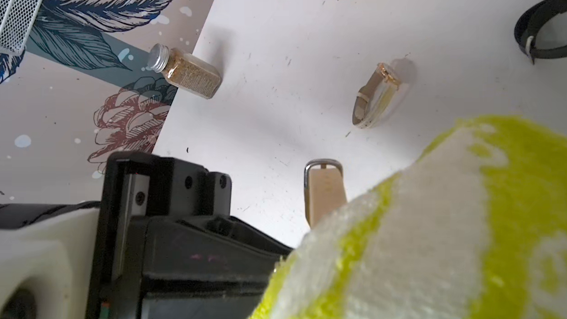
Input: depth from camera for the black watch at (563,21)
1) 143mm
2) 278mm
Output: 2
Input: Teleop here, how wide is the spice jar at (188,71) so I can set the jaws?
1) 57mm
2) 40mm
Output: 1
